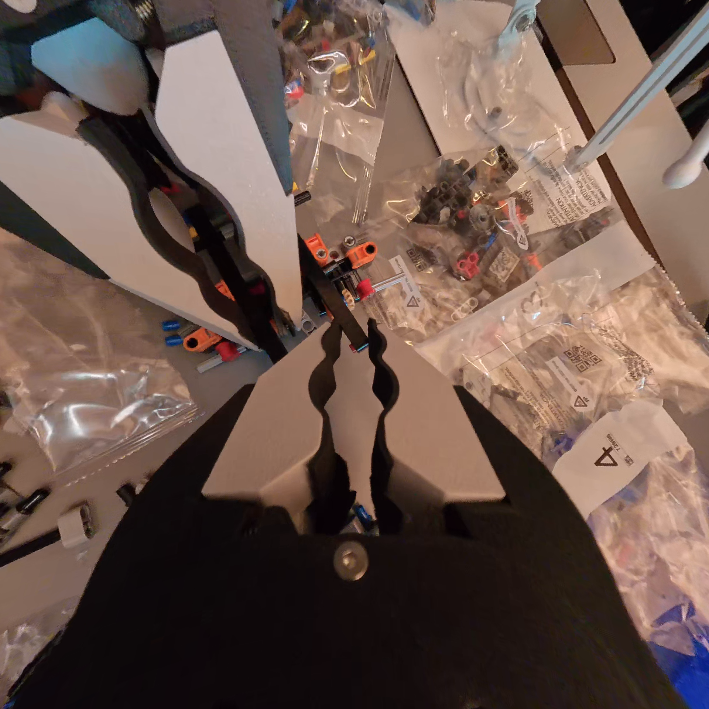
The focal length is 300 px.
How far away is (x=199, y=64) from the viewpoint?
0.075m

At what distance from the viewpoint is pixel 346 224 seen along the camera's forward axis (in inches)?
7.66

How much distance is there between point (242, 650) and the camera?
0.132 feet

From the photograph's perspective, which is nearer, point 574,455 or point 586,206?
point 574,455

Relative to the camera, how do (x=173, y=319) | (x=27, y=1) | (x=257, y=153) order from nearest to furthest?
(x=27, y=1), (x=257, y=153), (x=173, y=319)

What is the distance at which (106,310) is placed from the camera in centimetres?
14.9

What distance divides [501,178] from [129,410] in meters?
0.278

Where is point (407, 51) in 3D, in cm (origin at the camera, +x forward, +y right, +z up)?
(23.9, 4.2, 24.4)

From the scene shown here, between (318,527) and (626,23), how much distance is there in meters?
0.622

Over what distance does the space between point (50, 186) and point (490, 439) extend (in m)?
0.133

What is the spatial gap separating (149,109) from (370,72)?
21.2cm

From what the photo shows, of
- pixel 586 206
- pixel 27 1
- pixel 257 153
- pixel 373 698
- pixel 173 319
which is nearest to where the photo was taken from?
pixel 373 698

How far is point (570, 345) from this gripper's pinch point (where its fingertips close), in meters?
0.156

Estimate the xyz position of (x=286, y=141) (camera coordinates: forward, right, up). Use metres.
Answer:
(0.092, -0.021, 0.066)

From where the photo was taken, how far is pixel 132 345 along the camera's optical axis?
0.490 feet

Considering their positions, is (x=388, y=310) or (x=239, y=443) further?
(x=388, y=310)

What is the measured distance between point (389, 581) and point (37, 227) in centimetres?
12.4

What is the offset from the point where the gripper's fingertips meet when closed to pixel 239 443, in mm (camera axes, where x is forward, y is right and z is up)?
(-78, -29, -37)

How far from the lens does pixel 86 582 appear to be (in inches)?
5.07

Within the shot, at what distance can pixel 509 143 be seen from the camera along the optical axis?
0.777 feet

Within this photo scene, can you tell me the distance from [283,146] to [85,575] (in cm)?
19.0

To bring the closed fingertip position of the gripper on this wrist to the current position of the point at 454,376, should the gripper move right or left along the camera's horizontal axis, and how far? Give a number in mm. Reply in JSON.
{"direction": "right", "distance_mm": 63}

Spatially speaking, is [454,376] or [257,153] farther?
[454,376]

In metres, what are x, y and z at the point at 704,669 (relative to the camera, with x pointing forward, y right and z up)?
(0.166, 0.195, -0.175)

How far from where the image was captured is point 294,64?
194 millimetres

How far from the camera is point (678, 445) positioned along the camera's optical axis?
19.9cm

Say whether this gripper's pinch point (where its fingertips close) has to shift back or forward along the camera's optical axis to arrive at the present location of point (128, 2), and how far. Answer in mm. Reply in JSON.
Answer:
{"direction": "back", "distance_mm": 87}
